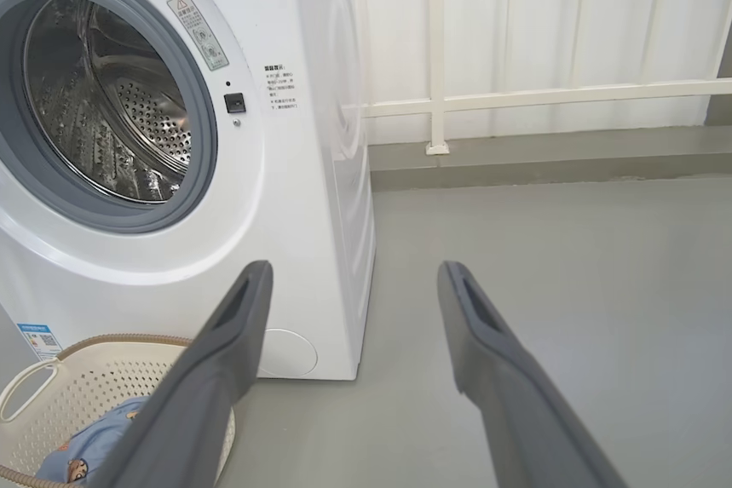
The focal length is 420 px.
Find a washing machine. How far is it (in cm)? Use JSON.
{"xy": [78, 100], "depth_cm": 72.4}
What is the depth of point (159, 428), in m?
0.063
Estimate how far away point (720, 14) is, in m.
1.052
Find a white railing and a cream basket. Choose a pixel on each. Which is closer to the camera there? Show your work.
White railing: pixel (556, 96), depth ≈ 117.6 cm
Cream basket: pixel (112, 366), depth ≈ 64.7 cm
Comparison: 64.7 < 117.6
Answer: cream basket
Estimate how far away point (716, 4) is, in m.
1.043
